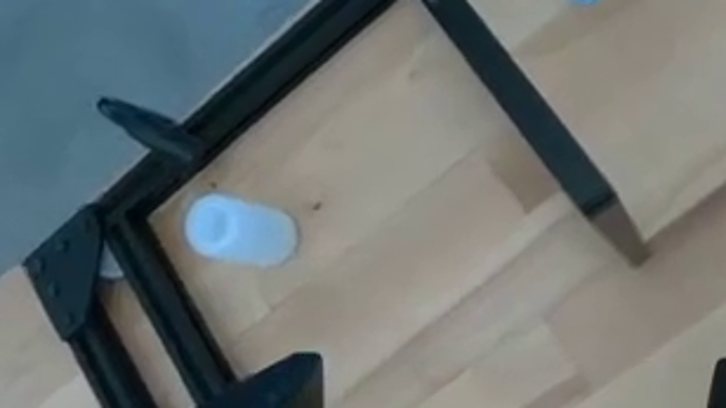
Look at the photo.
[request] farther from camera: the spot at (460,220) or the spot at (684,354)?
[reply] Looks like the spot at (460,220).
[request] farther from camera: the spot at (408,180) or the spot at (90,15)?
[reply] Looks like the spot at (90,15).
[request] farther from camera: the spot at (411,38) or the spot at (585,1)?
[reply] Looks like the spot at (411,38).
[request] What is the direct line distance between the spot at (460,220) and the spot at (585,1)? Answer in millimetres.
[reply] Approximately 129 mm.
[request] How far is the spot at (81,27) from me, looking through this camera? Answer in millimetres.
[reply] 1741 mm, roughly.
